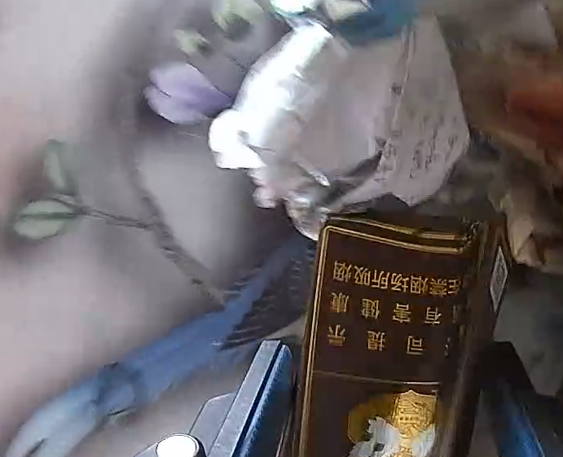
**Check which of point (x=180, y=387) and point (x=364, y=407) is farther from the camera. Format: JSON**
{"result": "point (x=180, y=387)"}

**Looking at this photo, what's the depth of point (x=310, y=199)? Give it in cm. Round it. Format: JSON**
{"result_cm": 10}

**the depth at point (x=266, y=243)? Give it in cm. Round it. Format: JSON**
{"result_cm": 16}

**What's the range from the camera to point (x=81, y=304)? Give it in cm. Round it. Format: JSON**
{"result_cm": 16}

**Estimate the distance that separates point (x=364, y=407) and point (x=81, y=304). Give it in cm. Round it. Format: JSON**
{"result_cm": 11}

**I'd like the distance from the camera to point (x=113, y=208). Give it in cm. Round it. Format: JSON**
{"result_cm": 17}

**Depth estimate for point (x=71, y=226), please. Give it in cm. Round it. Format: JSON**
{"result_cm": 17}

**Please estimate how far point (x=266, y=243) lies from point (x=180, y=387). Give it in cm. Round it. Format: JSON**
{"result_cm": 5}

